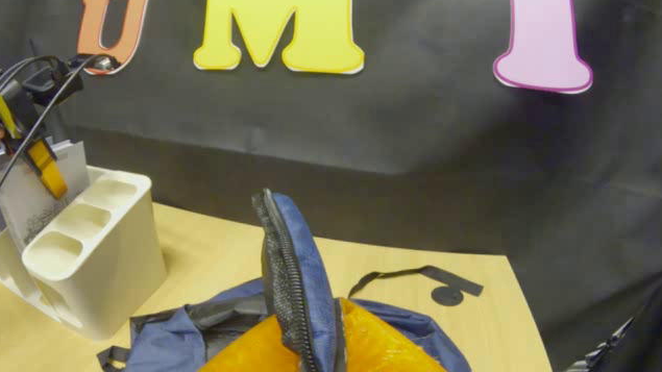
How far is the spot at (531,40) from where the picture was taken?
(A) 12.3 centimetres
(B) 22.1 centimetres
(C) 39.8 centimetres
C
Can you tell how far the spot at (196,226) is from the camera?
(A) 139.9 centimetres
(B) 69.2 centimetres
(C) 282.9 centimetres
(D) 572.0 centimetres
B
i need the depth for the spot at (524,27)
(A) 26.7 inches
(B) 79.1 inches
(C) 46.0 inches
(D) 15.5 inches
D
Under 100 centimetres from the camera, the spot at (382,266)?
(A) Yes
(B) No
A
